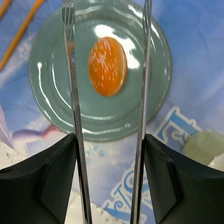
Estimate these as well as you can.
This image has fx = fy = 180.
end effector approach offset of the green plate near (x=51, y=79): 15.4 centimetres
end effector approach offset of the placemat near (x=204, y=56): 15.9 centimetres
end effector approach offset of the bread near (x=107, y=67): 12.3 centimetres
